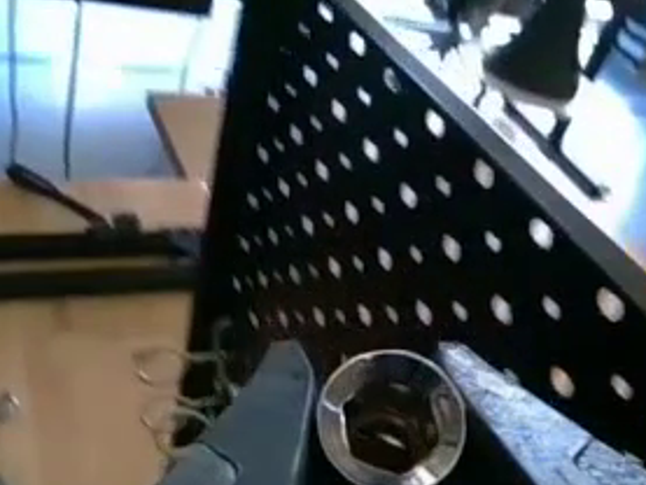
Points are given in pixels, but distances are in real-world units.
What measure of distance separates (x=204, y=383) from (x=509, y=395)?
33.0 cm

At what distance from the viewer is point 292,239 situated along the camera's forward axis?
306 mm

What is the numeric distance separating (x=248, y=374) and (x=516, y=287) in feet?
0.66

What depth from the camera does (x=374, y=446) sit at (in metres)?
0.09

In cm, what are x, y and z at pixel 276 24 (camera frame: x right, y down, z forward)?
(-1.8, -8.2, 28.5)

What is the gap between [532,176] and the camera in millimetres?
183

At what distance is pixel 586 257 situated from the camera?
0.555 ft

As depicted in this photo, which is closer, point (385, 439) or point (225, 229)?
point (385, 439)

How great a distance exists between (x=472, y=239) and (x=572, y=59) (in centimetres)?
193.7

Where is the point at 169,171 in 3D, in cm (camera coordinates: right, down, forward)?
(-23.7, -10.9, 115.8)

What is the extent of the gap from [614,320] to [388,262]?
0.306ft

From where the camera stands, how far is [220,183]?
342mm

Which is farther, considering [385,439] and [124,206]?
[124,206]

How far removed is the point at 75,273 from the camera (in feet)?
2.33

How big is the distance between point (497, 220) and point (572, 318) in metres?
0.03

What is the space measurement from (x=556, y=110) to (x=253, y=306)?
6.182 feet

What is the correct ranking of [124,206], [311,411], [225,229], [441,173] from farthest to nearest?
[124,206] > [225,229] > [441,173] > [311,411]

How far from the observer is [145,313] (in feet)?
2.33

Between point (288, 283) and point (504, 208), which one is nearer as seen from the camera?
point (504, 208)

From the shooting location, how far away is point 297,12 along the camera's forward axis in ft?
0.90

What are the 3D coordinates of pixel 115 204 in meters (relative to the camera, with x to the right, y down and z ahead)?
(-0.222, -0.041, 0.800)

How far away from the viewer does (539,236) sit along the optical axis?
0.597ft

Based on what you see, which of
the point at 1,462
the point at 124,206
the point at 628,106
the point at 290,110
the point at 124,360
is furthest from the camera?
the point at 628,106
